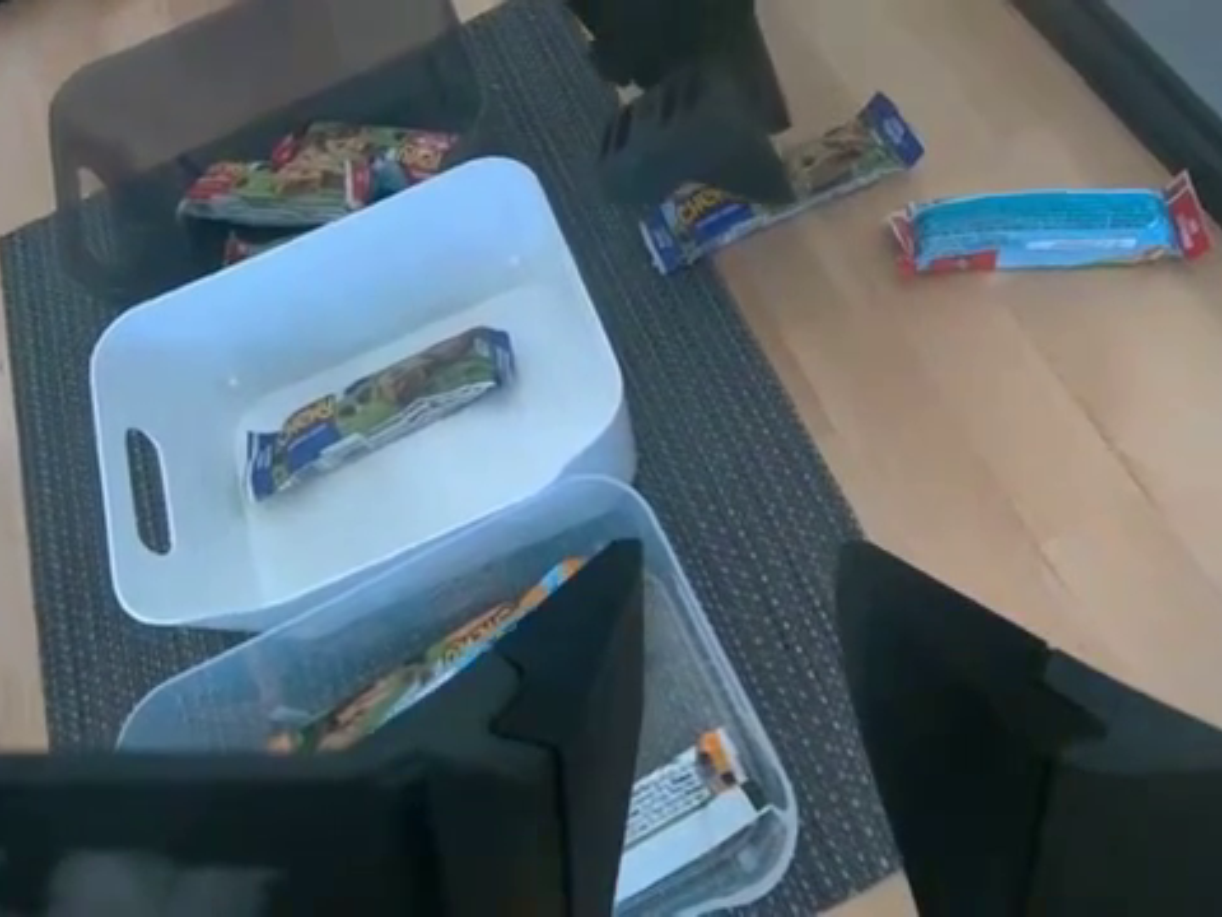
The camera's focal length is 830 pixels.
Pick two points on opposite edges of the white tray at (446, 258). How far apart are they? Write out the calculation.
Actual span ≈ 21.2 cm
Opposite edges: (104, 503), (592, 303)
Span in pixels = √((592 − 104)² + (503 − 303)²) = 527 px
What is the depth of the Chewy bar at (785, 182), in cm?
39.6
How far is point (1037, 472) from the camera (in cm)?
33.9
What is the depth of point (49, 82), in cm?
52.5
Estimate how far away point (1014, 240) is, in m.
0.36
